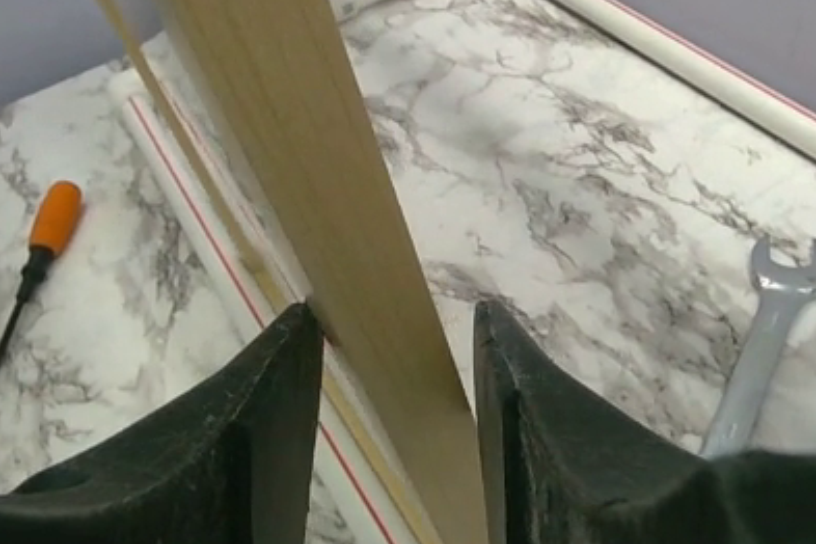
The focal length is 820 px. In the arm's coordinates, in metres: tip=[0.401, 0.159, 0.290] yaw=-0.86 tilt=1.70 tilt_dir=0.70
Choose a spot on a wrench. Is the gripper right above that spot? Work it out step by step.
Wrench: at (787, 289)
Where the gripper would land: (396, 318)
Error right in the picture ≈ 0.185 m
Error up in the picture ≈ 0.218 m
Picture right, in the arm's axes = (cos(yaw), sin(yaw)) = (cos(-0.86), sin(-0.86)) = (0.652, -0.758)
Picture up, in the arm's axes = (-sin(yaw), cos(yaw)) = (0.758, 0.652)
Move = error right × picture right + error up × picture up = 0.185 × (0.652, -0.758) + 0.218 × (0.758, 0.652) = (0.286, 0.002) m
New position = tip + move = (0.401, 0.159) + (0.286, 0.002) = (0.687, 0.161) m
Length of the move = √(0.286² + 0.002²) = 0.286 m
Lined up (within 0.02 m)? 0.286 ≥ 0.02, so no
